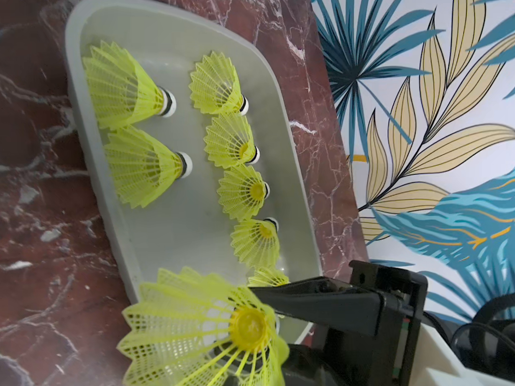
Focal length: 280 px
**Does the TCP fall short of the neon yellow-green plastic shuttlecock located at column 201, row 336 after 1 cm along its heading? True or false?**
true

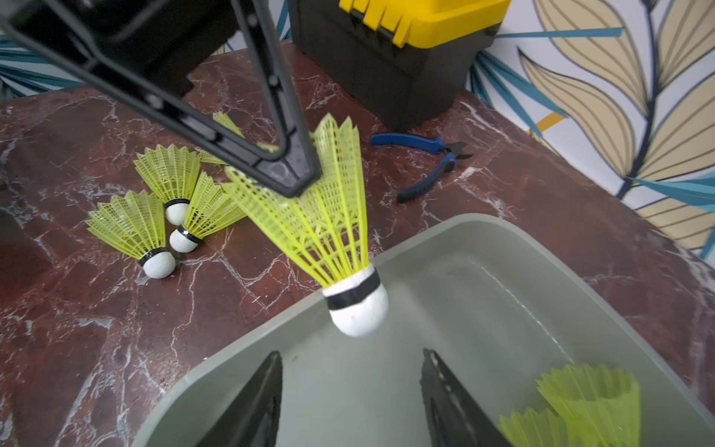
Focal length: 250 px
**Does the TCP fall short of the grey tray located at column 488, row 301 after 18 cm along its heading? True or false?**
false

